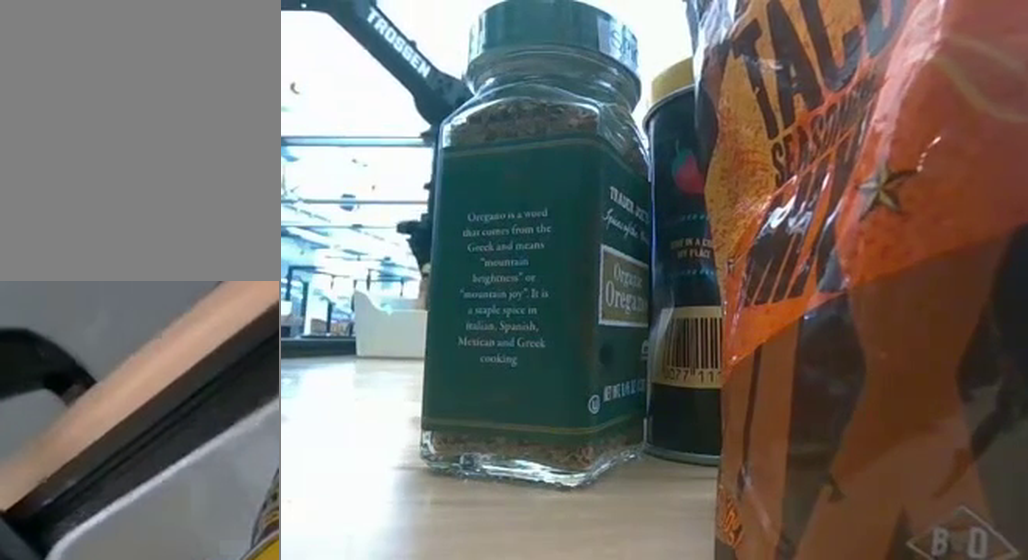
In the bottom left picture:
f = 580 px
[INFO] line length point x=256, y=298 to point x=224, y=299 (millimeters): 9
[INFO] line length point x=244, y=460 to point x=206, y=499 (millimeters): 19
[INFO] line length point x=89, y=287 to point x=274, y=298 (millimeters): 721
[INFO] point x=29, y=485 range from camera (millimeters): 194
